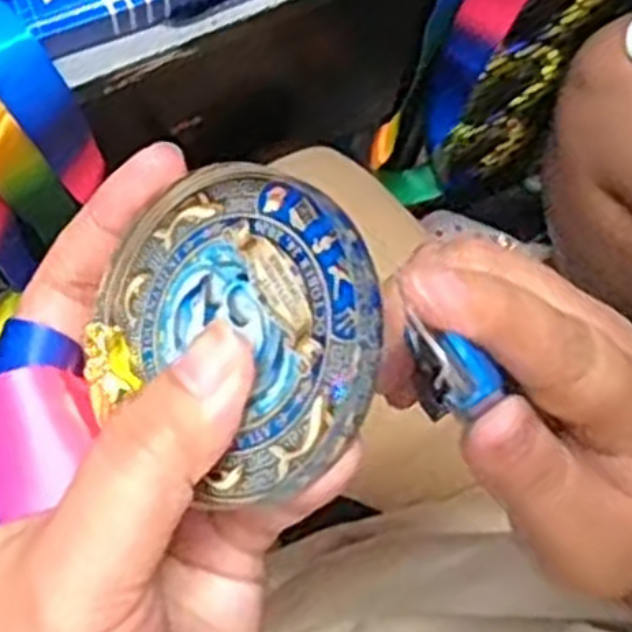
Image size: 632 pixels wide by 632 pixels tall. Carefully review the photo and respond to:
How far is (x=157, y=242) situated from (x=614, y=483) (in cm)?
13.0

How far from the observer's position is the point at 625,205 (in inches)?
29.07

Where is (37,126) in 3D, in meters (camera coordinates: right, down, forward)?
(-0.137, -0.093, 0.463)

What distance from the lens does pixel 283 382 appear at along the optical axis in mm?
195

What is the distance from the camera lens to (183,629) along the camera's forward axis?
226 millimetres

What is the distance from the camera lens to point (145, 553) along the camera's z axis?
0.186 metres

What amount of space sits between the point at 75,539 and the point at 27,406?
42 millimetres

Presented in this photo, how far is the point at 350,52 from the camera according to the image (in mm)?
763

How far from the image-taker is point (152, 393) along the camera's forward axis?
188mm

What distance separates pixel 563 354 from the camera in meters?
0.225

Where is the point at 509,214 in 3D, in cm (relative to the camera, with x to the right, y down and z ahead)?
(19.9, -11.0, 106.5)

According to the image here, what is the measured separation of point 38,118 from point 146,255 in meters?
0.274

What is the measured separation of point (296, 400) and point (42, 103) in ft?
1.040

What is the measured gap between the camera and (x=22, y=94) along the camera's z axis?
44.9cm

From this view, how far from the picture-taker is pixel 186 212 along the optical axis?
214 millimetres

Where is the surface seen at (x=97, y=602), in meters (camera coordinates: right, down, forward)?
(-0.041, 0.052, 0.184)
